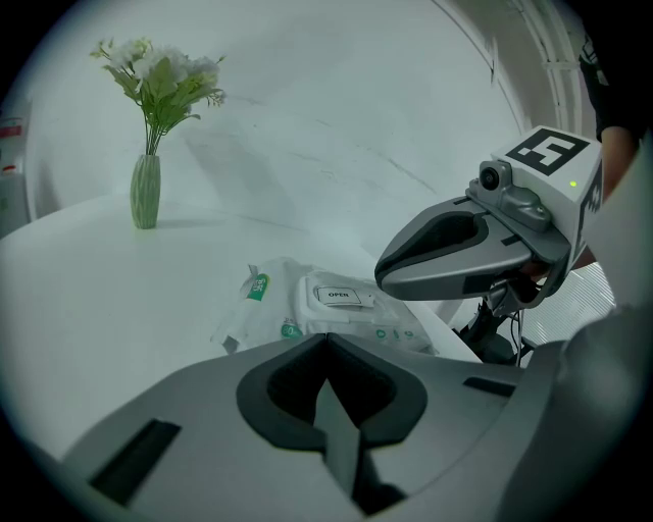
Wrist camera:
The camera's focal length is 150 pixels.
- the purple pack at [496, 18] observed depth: Purple pack not found.
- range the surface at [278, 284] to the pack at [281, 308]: 2.8 centimeters.
